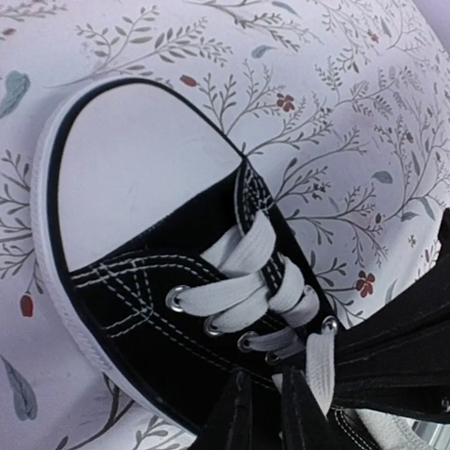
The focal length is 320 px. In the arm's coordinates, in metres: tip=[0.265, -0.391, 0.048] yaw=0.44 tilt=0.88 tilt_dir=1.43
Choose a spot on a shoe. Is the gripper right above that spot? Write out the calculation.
Shoe: pixel (180, 281)
Where the gripper would land: (241, 372)
Error right in the picture ≈ -0.027 m
Error up in the picture ≈ 0.032 m
Picture right, in the arm's axes = (cos(yaw), sin(yaw)) = (cos(0.44), sin(0.44)) = (0.905, 0.426)
Picture up, in the arm's axes = (-sin(yaw), cos(yaw)) = (-0.426, 0.905)
Move = error right × picture right + error up × picture up = -0.027 × (0.905, 0.426) + 0.032 × (-0.426, 0.905) = (-0.038, 0.017) m
New position = tip + move = (0.265, -0.391) + (-0.038, 0.017) = (0.227, -0.374) m
Length of the move = √((-0.038)² + 0.017²) = 0.042 m
Lined up (within 0.02 m)? 0.042 ≥ 0.02, so no
